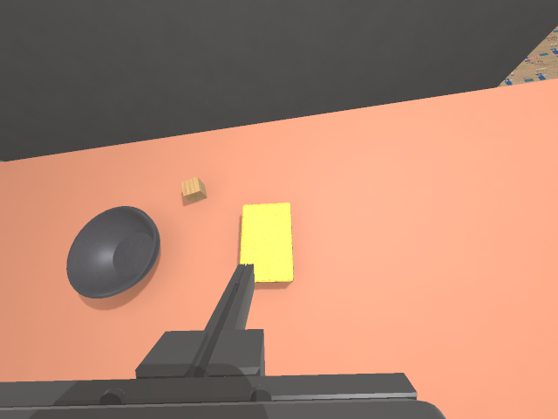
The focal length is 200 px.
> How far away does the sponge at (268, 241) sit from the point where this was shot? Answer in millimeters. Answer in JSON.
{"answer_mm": 252}
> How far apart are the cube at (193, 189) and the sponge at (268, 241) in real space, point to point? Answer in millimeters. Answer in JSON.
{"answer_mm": 132}
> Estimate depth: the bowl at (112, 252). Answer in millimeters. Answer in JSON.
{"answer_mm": 287}
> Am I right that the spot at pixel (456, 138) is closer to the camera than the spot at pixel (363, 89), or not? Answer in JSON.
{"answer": true}
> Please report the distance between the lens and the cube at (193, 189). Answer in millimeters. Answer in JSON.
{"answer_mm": 289}
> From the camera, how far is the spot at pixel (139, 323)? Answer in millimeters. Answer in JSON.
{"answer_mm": 255}
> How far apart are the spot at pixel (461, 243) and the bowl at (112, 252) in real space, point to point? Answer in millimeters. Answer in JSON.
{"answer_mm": 463}
